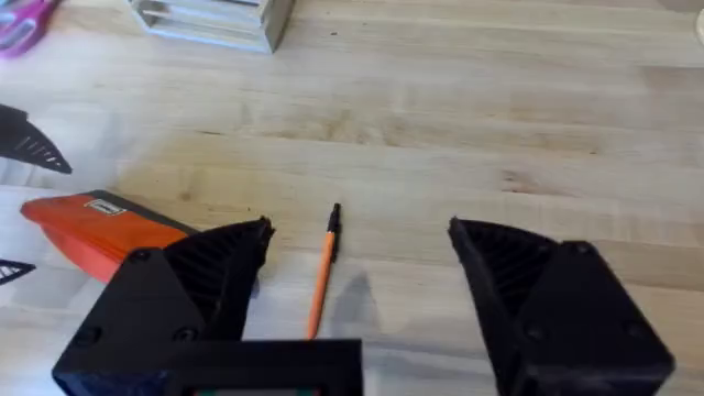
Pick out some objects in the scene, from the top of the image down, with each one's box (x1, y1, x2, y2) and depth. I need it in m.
- white wooden crate: [128, 0, 294, 53], 0.501 m
- orange pencil case: [21, 190, 198, 283], 0.383 m
- orange pen: [307, 204, 341, 340], 0.436 m

